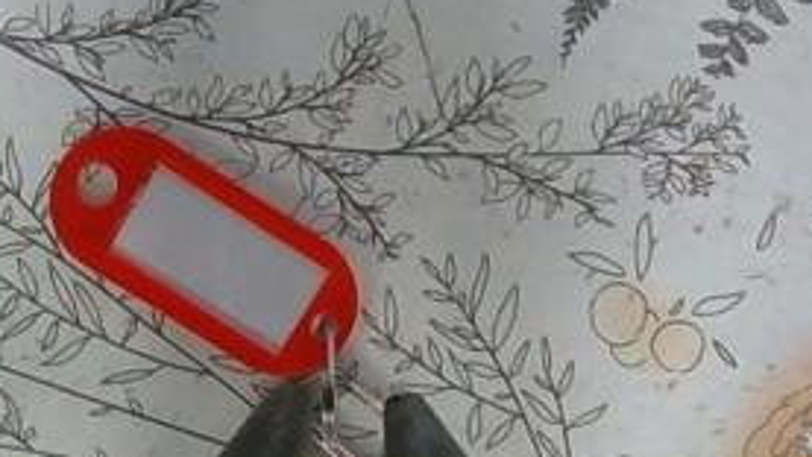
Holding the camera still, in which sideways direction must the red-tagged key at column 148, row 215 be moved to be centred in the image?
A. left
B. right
B.
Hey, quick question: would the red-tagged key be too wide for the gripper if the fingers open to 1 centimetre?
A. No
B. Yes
B.
